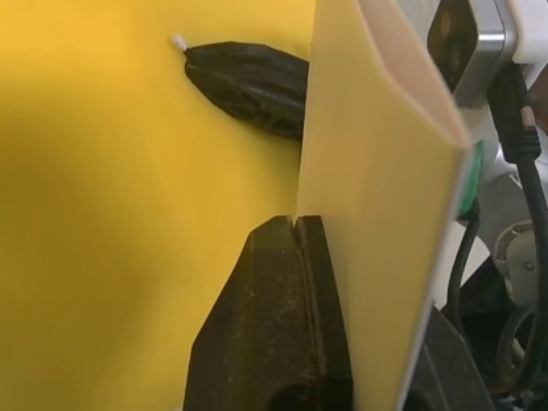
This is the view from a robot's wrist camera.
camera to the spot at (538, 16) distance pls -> Approximately 16.6 cm.
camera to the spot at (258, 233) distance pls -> Approximately 8.1 cm.
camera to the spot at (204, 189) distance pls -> Approximately 18.3 cm.
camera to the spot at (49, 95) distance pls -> Approximately 13.9 cm.
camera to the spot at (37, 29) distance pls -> Approximately 14.2 cm.
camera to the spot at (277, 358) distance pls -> Approximately 5.9 cm.
